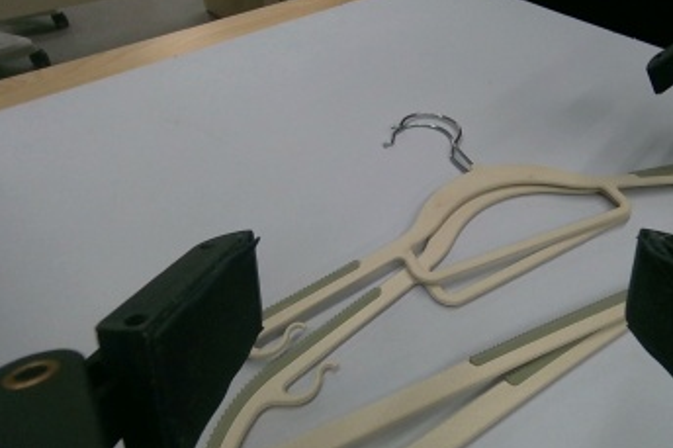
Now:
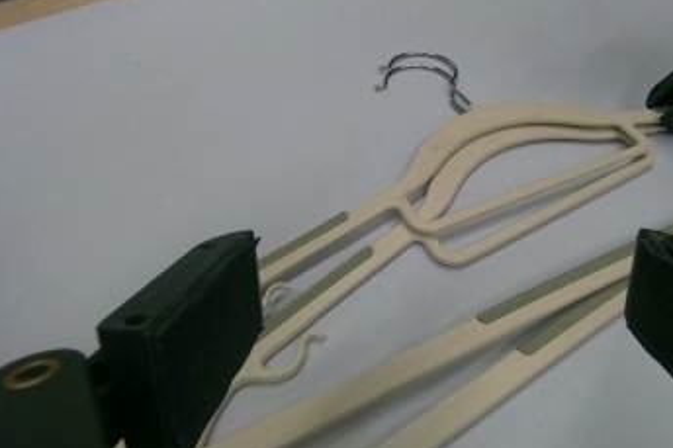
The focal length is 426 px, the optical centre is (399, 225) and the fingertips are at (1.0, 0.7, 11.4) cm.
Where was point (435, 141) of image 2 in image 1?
[438, 198]
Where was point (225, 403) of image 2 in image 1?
[251, 422]
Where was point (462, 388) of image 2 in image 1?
[451, 417]
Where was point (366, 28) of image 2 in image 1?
[378, 89]
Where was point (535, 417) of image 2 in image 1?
[519, 441]
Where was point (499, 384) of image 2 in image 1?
[488, 411]
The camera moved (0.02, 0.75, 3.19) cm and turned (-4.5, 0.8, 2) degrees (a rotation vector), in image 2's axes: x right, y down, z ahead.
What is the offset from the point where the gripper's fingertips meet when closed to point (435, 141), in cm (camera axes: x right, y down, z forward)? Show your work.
Match in image 1: (438, 198)
Lens distortion: small
With the camera's turn undone = (438, 198) rotated by (4.5, -0.8, -2) degrees = (431, 163)
Disparity in y = 163 - 141 = 22 px
Pixels from centre = 163 - 225 = -62 px
Depth = (focal length × move down - pixels from centre × move ahead) / disparity = (426 × 0.75 - (-62) × 3.19) / 22 = (319.5 - (-197.78)) / 22 = 517.28 / 22 = 23.5 cm
Right of the camera = (x - centre x) × depth / focal length = (435 - 399) × 23.5 / 426 = 2.0 cm
Down from the camera = (y - centre y) × depth / focal length = (141 - 225) × 23.5 / 426 = -4.6 cm
Offset = (right, down, depth) - fingertips = (2.0, -4.6, 23.5) - (1.0, 0.7, 11.4) = (1.0, -5.3, 12.1) cm
Between the fingers? no
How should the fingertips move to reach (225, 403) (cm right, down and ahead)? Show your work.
Match in image 1: (251, 422)
Lens distortion: small
With the camera's turn undone = (251, 422) rotated by (4.5, -0.8, -2) degrees = (255, 388)
Disparity in x = 255 - 225 = 30 px
Pixels from centre = 255 - 399 = -144 px
Depth = (focal length × move right - pixels from centre × move ahead) / disparity = (426 × 0.02 - (-144) × 3.19) / 30 = (8.52 - (-459.36)) / 30 = 467.88 / 30 = 15.6 cm
Right of the camera = (x - centre x) × depth / focal length = (225 - 399) × 15.6 / 426 = -6.4 cm
Down from the camera = (y - centre y) × depth / focal length = (403 - 225) × 15.6 / 426 = 6.5 cm
Offset = (right, down, depth) - fingertips = (-6.4, 6.5, 15.6) - (1.0, 0.7, 11.4) = (-7.4, 5.8, 4.2) cm
Between the fingers? no
